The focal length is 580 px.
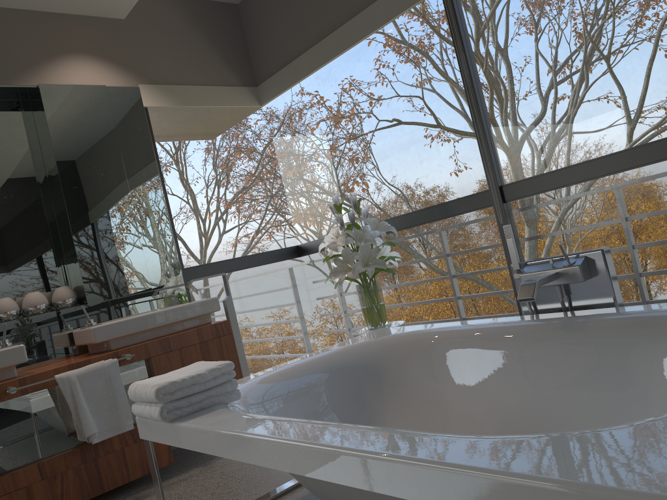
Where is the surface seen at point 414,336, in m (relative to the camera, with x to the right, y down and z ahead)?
(0.36, 0.42, 2.59)

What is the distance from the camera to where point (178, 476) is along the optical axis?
3.00 m

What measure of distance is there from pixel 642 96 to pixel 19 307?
1358cm

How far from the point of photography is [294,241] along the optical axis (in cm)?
715

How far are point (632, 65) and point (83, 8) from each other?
144 inches

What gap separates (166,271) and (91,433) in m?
1.22

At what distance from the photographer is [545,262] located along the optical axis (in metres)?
2.31

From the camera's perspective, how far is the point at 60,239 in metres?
3.54

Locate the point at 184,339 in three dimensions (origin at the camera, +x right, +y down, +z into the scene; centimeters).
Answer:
(-83, 53, 321)

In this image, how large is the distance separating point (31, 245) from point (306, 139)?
3103 centimetres

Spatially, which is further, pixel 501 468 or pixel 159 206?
pixel 159 206

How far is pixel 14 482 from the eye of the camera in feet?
8.51

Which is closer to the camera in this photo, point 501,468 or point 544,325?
point 501,468

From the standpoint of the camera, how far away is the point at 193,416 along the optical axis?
1.92 metres

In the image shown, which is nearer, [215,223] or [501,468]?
[501,468]

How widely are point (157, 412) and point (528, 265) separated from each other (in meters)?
1.52

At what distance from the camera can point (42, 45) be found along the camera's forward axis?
3.47 meters

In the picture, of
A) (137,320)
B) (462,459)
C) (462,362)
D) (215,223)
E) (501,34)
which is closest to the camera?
(462,459)

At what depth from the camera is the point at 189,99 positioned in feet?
13.2

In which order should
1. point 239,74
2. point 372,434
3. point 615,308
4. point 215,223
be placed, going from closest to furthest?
point 372,434 < point 615,308 < point 239,74 < point 215,223

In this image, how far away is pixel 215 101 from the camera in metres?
4.16

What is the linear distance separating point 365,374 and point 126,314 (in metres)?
1.69

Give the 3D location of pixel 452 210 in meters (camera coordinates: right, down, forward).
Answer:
(0.68, -0.19, 3.28)
